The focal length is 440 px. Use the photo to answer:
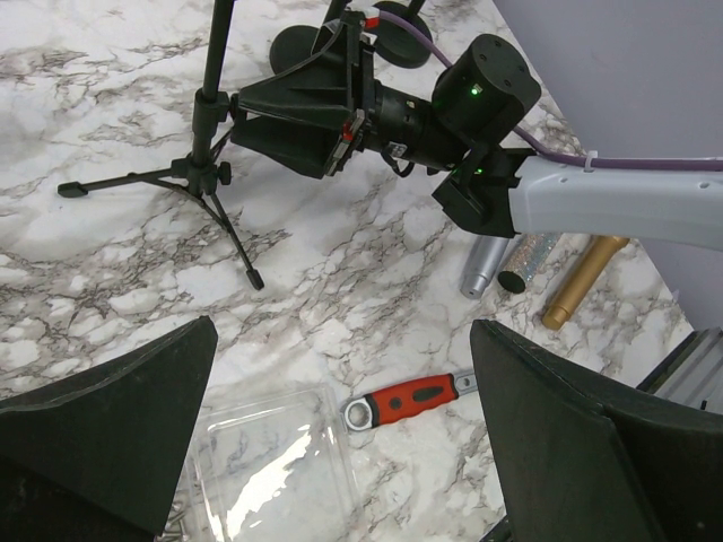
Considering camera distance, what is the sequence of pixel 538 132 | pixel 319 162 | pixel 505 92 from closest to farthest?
pixel 505 92, pixel 319 162, pixel 538 132

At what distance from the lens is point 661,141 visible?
2.251 feet

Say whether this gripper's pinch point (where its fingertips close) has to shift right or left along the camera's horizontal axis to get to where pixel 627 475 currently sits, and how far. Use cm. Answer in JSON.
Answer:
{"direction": "right", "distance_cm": 4.5}

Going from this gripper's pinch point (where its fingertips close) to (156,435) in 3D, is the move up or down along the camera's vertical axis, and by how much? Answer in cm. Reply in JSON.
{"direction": "down", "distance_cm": 2.0}

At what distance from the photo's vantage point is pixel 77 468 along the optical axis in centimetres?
7.6

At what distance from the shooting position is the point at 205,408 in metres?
0.391

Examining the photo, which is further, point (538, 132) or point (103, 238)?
point (538, 132)

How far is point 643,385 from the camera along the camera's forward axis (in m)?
0.625

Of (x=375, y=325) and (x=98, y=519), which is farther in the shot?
(x=375, y=325)

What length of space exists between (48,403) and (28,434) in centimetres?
1.6

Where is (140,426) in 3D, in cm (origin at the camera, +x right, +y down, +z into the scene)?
(-5.0, 3.4, 9.9)

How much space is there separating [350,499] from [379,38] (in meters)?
0.577

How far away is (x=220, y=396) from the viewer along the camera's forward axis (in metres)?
0.400

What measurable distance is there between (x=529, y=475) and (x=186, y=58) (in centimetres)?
54.8

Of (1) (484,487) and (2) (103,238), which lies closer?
(2) (103,238)

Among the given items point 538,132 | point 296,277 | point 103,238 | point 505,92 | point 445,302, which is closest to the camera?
point 505,92

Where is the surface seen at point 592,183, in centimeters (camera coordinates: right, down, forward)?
(17.2, -7.0, 33.2)

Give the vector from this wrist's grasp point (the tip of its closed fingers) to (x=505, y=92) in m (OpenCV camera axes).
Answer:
(0.109, -0.153, 0.170)

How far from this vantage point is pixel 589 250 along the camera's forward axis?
640 millimetres

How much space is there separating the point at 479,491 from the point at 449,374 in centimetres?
12.8

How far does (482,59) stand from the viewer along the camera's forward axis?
32.6cm

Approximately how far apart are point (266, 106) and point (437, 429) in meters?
0.360

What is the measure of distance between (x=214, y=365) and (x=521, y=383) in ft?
1.157

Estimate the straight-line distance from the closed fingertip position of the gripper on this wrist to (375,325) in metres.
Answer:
0.338

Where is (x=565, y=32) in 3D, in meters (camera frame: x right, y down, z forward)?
(0.340, -0.413, 0.740)

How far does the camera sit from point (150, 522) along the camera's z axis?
0.339 ft

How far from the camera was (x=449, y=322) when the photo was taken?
0.525 m
